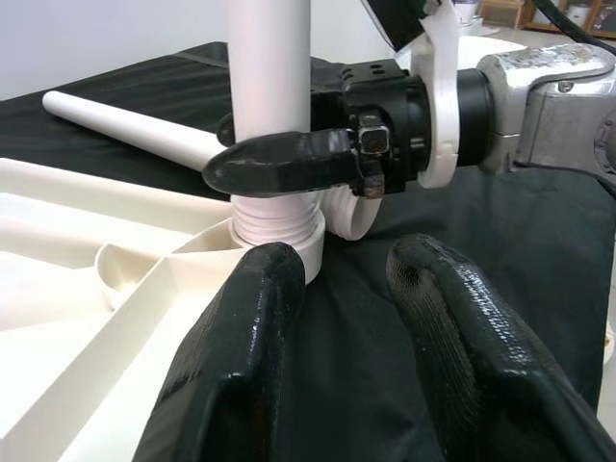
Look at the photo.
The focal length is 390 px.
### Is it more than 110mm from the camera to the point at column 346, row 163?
yes

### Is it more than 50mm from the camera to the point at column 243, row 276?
yes

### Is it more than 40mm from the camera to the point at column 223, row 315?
yes

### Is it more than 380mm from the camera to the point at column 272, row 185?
no

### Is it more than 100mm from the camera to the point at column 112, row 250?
yes

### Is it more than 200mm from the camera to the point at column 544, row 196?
yes

